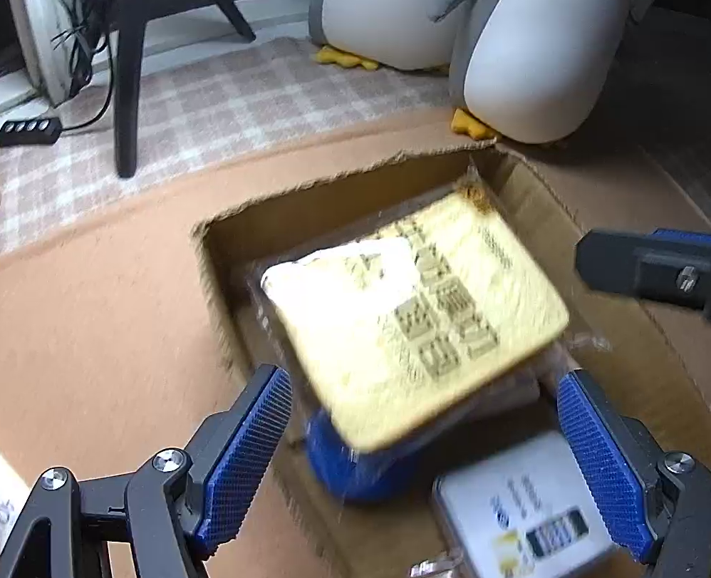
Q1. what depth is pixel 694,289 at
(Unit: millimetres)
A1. About 83 millimetres from the camera.

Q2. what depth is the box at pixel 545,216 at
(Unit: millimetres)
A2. About 213 millimetres from the camera.

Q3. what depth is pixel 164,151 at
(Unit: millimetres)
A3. About 282 millimetres from the camera.

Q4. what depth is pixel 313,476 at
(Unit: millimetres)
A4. About 185 millimetres from the camera.

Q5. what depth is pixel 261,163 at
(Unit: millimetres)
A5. About 278 millimetres from the camera.

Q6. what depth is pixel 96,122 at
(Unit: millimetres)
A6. About 291 millimetres from the camera.

